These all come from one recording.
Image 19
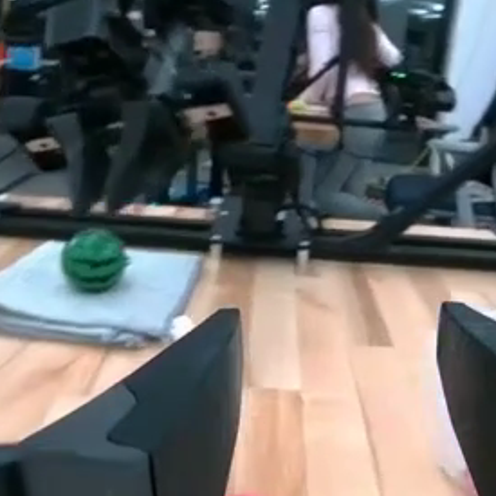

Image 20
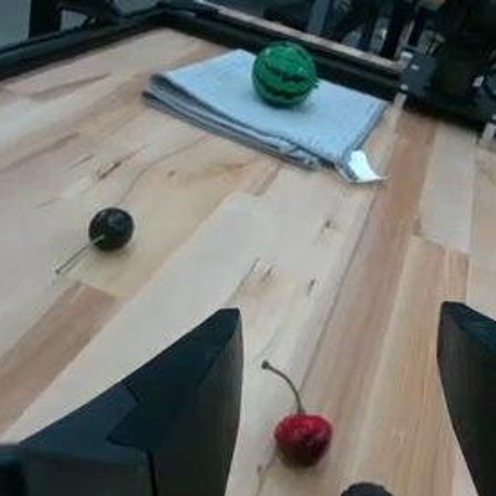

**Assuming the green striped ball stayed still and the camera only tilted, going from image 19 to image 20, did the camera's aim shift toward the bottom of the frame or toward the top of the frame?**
toward the bottom of the frame

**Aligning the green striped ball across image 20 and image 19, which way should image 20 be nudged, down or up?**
down

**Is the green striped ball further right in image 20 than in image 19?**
yes

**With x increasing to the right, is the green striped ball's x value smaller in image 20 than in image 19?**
no

